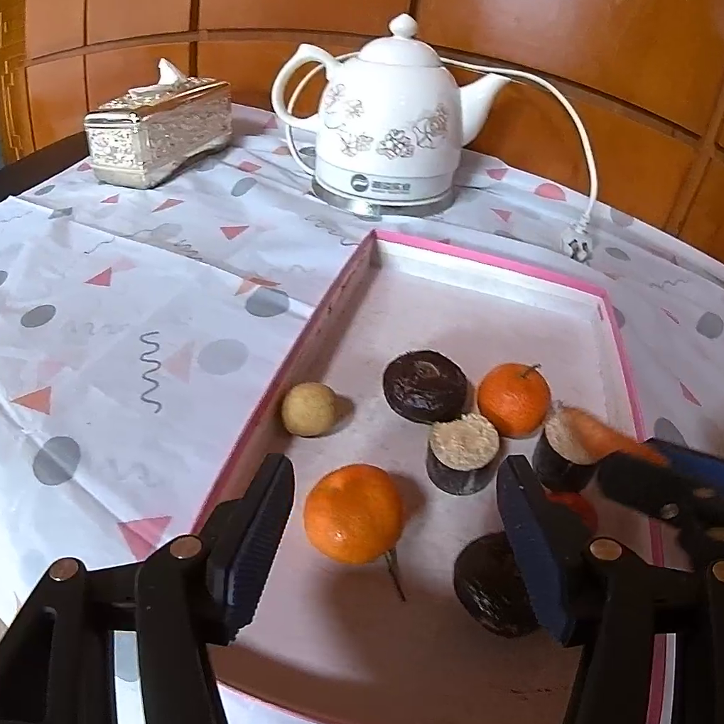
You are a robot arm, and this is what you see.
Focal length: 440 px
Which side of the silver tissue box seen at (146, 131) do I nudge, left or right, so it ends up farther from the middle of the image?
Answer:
Right
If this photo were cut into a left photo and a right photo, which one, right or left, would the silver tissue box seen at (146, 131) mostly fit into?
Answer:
Left
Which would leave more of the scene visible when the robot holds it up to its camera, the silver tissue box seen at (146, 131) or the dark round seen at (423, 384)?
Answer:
The dark round
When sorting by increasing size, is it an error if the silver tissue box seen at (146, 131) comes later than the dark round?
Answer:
No
